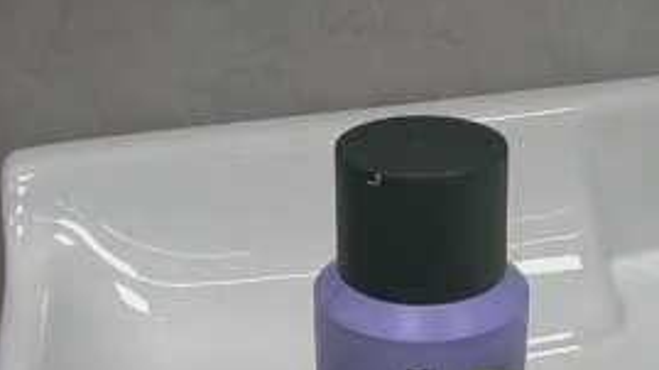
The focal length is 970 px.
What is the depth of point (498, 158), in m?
0.177
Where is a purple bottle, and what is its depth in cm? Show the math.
Location: (420, 302)
Edge pixels: (317, 309), (527, 309)
Apparent size = 527 − 317 = 210 px
Physical size ≈ 4.0 cm
Distance = focal length × physical size / apparent size = 970 × 4.0 / 210 = 18.5 cm
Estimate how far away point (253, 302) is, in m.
0.333
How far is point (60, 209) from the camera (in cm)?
32.6
